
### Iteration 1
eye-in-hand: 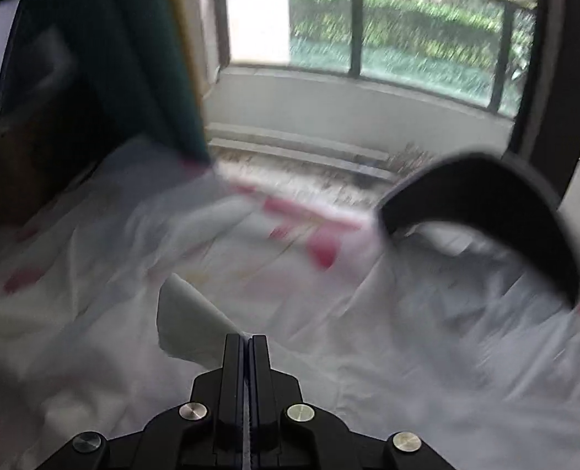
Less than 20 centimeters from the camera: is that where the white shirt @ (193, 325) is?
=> yes

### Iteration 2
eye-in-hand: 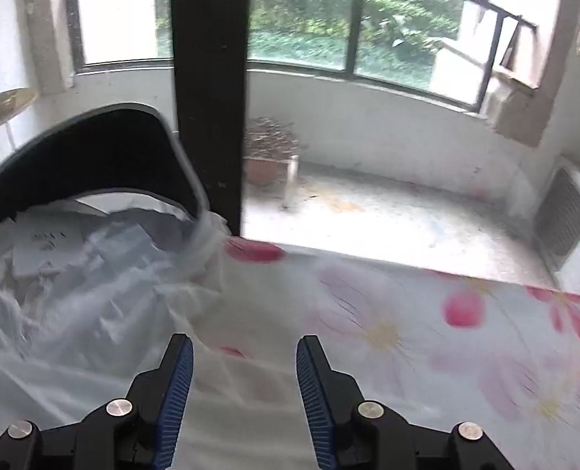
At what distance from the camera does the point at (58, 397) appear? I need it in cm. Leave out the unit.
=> 14.1
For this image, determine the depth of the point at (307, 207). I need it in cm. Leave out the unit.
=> 151.4
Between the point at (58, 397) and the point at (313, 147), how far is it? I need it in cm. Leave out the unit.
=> 166.3
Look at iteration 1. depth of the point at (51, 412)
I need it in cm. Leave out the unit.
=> 16.3
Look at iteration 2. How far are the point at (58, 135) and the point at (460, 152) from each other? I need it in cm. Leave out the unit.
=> 181.5
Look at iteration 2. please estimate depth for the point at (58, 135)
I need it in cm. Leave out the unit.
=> 23.6
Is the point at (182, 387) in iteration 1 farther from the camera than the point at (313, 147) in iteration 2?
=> no
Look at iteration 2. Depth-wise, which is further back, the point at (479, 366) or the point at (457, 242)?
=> point at (457, 242)
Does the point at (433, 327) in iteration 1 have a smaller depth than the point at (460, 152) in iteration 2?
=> yes
